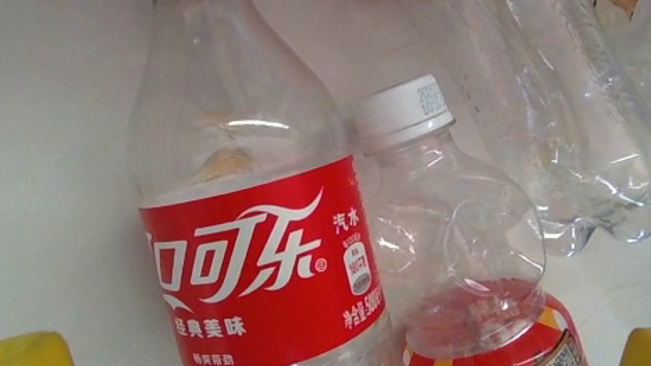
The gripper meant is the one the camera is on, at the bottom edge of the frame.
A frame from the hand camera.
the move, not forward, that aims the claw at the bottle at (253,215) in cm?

left 2.1 cm, then up 0.3 cm

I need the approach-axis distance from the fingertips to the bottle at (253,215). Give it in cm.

4.1 cm

